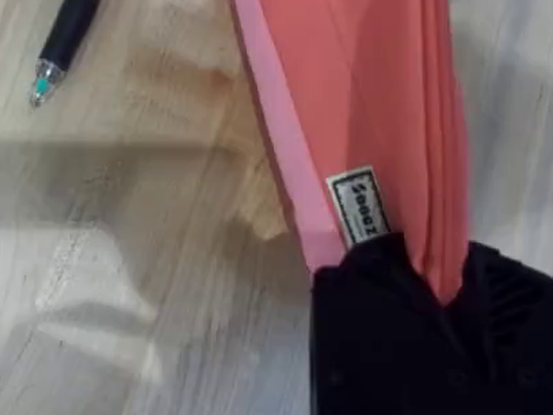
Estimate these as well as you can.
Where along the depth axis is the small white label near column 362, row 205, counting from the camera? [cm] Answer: 18.4 centimetres
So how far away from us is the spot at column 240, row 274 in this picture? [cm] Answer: 22.8 centimetres
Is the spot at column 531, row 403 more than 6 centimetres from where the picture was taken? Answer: Yes
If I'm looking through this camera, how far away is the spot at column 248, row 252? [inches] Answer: 9.1 inches
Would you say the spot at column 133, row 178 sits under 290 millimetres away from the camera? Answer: Yes
